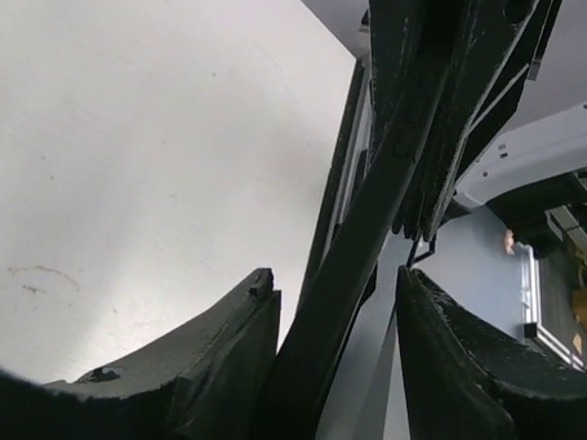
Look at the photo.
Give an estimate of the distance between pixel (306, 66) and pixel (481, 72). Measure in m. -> 0.567m
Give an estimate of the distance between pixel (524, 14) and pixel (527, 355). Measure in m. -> 0.111m
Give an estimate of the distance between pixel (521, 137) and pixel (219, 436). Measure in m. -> 0.469m
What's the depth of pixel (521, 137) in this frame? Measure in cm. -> Looks like 47.2cm.
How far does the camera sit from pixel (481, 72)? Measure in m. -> The depth is 0.160m.
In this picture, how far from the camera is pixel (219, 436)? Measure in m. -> 0.081m or so.
